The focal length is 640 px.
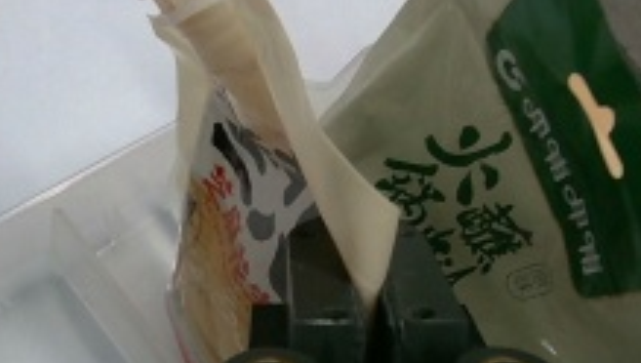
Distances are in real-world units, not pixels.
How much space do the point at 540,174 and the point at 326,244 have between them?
0.293 ft

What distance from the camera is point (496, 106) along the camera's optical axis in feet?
0.596

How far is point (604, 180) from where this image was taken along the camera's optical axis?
5.74 inches

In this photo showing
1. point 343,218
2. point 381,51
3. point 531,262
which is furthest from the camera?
point 381,51

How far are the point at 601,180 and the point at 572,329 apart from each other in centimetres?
4.7

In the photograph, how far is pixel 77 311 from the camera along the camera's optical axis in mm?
234

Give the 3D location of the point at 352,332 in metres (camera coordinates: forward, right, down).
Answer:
(0.080, 0.004, 0.019)

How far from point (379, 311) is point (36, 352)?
182mm

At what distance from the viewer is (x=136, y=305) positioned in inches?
9.54

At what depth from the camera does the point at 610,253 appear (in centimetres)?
15.0

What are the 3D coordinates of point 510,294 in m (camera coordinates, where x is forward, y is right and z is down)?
(0.190, 0.057, 0.034)

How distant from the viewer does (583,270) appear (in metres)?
0.161

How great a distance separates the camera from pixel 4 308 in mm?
225

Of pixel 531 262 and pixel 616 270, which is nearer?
pixel 616 270

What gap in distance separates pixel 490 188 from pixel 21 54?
0.652 feet

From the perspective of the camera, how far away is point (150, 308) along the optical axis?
0.801 ft

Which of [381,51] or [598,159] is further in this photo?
[381,51]

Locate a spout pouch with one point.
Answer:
[241,171]
